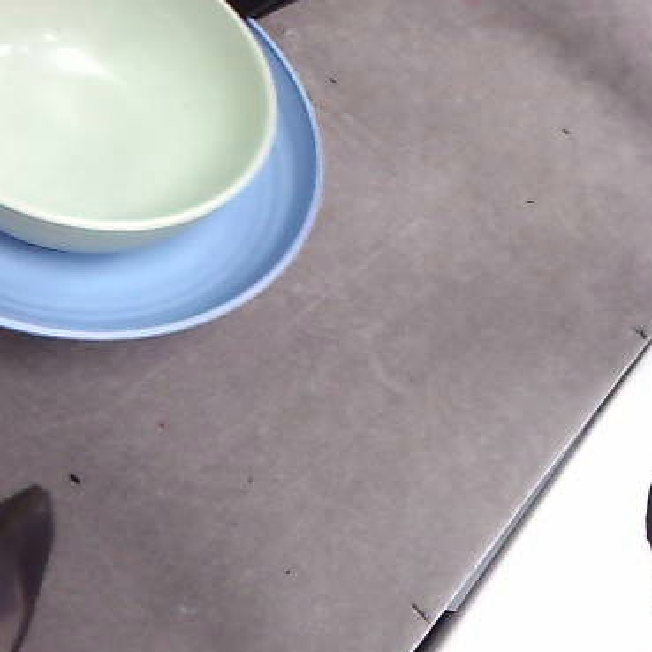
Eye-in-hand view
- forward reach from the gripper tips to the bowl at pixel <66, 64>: 299 mm
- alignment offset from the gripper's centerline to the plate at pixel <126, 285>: 104 mm to the left, then 46 mm down
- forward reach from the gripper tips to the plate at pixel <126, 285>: 242 mm
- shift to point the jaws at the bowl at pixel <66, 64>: 139 mm to the left, then 47 mm up
